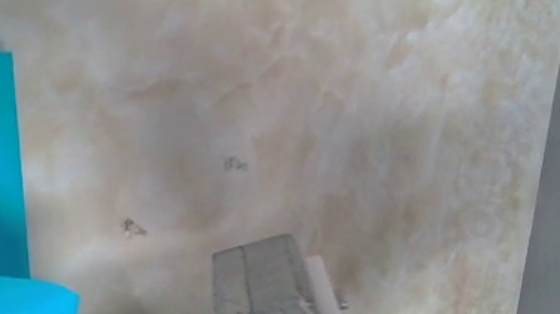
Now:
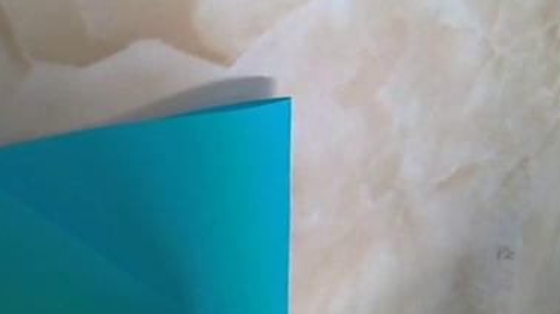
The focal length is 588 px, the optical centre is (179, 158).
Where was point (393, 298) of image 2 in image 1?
[97, 179]
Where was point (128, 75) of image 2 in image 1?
out of view
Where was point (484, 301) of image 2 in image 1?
[215, 201]
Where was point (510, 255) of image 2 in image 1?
[241, 166]
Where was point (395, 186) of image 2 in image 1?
[82, 86]
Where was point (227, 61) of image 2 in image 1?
out of view
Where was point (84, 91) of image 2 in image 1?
out of view
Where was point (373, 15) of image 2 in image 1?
out of view
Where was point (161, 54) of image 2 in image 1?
out of view
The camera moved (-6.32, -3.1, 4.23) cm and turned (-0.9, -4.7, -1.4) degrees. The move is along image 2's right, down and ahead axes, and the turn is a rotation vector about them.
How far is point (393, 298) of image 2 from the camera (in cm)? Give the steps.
Match in image 1: (97, 179)
Lens distortion: small
Without the rotation = (97, 179) rotated by (0.9, 4.7, 1.4) degrees = (145, 168)
Shift in x = 145 − 393 = -248 px
Pixels from centre = 145 − 179 = -34 px
Depth = (focal length × move right − pixels from centre × move ahead) / shift = (588 × (-6.32) − (-34) × 4.23) / (-248) = (-3716.16 − (-143.82)) / (-248) = -3572.34 / (-248) = 14.4 cm
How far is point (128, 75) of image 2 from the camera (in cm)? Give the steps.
Match in image 1: out of view, so can't triangulate
Estimated depth ≈ 8.2 cm
